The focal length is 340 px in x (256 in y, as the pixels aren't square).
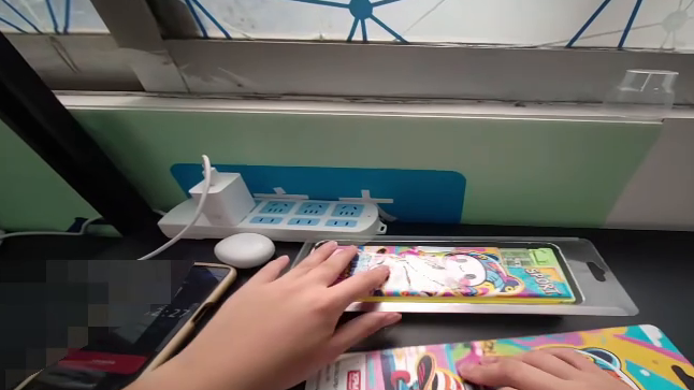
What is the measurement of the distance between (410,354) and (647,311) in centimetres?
32.6

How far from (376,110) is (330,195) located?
0.14 meters

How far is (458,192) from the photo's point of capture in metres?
0.40

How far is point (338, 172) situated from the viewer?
42.3 centimetres

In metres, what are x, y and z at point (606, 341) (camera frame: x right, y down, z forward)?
(0.206, 0.156, 0.221)

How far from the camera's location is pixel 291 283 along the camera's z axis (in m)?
0.25

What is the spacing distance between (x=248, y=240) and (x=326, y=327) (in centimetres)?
18.4

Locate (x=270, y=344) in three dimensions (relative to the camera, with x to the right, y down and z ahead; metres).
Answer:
(-0.044, 0.116, 0.202)

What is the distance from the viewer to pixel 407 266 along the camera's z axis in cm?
29.5

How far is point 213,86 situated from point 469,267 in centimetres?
38.1

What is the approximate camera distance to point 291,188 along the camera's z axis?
0.44m

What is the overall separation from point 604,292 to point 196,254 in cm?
43.5

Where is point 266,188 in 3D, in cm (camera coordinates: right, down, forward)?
(-9.4, -0.8, 45.2)

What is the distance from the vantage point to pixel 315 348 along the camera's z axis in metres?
0.21

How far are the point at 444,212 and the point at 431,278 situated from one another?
16.8cm

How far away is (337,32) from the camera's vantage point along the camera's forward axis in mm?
379

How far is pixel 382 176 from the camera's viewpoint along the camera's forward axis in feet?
1.38

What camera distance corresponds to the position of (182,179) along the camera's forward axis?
464 mm
